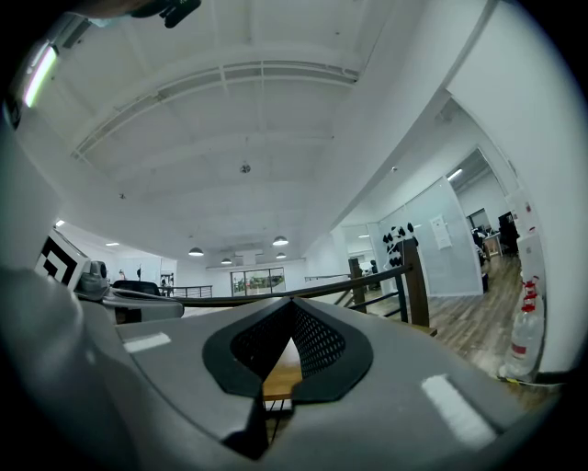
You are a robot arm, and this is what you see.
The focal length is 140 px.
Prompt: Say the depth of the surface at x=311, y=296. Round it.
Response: The camera is 1.0 meters from the surface at x=311, y=296.

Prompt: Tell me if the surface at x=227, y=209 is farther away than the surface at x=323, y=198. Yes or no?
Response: yes

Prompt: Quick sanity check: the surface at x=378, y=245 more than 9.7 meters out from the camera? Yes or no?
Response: no

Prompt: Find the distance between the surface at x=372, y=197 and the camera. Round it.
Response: Close to 4.0 meters.

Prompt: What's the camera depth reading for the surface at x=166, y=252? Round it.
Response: Roughly 4.1 meters from the viewpoint.

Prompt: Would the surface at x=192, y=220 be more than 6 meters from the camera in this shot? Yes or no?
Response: no

